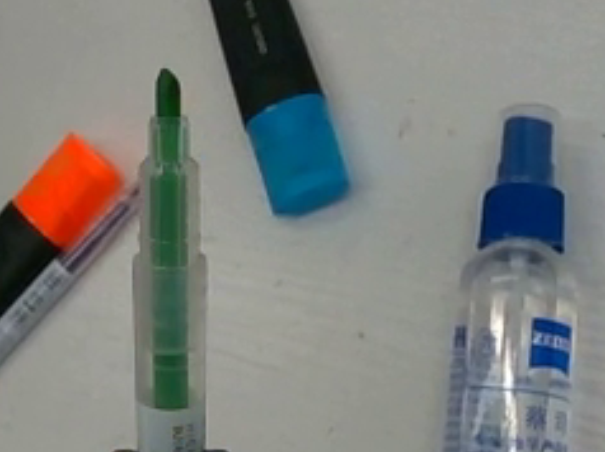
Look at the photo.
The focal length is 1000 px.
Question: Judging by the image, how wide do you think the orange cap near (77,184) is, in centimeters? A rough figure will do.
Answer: 3 cm

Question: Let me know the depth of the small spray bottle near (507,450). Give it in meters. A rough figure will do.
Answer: 0.25 m

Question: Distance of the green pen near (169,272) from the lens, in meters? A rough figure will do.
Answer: 0.13 m

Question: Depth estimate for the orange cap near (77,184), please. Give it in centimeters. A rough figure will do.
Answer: 34 cm

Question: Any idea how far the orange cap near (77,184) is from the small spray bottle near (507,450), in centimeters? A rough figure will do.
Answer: 16 cm

